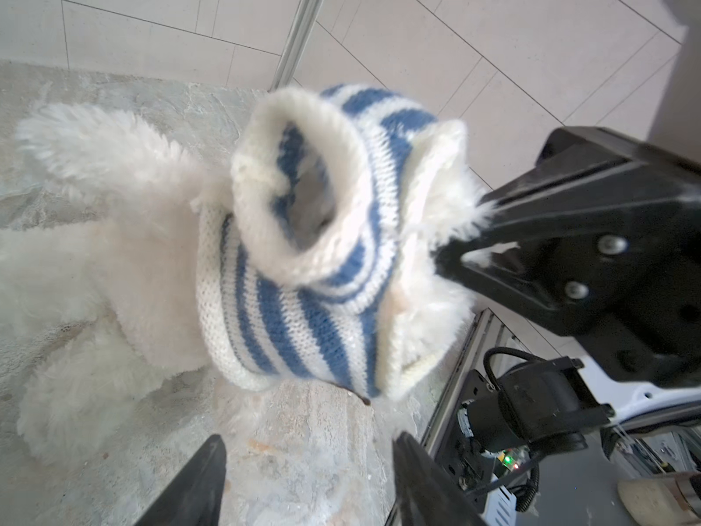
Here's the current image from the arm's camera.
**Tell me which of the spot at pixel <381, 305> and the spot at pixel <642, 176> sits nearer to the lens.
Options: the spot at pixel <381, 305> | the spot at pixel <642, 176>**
the spot at pixel <381, 305>

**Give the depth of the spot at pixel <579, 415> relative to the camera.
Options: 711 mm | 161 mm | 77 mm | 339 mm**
339 mm

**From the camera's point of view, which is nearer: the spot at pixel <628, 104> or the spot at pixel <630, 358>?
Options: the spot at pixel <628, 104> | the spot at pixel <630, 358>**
the spot at pixel <630, 358>

